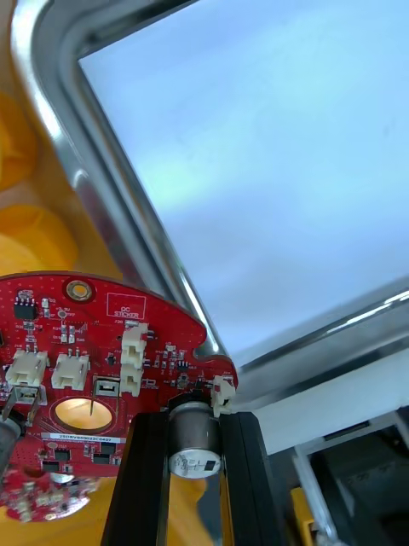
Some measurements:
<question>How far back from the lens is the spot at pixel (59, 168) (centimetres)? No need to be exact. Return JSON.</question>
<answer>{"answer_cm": 18}</answer>
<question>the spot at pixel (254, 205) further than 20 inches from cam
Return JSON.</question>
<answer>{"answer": false}</answer>
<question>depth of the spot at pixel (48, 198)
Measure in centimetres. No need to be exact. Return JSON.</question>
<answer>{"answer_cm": 19}</answer>
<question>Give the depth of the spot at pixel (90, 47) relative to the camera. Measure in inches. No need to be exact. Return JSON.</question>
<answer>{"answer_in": 6}</answer>
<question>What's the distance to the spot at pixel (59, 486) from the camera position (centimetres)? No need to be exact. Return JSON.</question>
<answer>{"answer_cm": 26}</answer>
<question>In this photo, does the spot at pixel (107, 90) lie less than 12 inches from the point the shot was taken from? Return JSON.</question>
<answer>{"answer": true}</answer>
